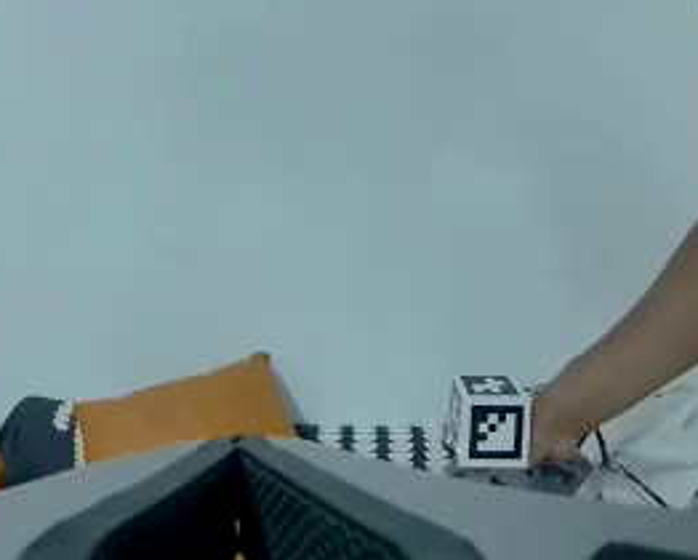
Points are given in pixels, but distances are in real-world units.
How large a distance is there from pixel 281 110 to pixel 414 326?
0.453 meters

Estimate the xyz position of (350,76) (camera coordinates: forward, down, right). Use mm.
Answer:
(641, -342, 16)

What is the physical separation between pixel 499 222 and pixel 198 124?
56.3cm

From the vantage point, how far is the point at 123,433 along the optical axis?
59.7 centimetres

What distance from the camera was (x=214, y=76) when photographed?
2.089 feet

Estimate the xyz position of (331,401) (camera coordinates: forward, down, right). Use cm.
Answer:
(79.0, 23.6, -2.8)

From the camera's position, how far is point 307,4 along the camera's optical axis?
609 millimetres

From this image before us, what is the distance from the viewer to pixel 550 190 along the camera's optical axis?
68.7cm

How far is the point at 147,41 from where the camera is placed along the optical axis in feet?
2.017

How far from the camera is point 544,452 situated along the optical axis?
0.371 m

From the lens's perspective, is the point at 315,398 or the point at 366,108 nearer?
the point at 366,108

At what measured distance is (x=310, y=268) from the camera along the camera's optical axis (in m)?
0.727

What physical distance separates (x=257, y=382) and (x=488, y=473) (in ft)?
1.460

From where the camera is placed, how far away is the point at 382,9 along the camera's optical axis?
2.015ft

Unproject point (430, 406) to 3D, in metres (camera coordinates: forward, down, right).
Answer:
(0.803, 0.243, 0.161)

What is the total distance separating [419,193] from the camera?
0.695 meters

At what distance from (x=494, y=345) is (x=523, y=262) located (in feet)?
0.515

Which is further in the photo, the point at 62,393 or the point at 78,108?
the point at 62,393

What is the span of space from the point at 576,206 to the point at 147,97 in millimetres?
802

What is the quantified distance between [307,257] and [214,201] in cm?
20.0
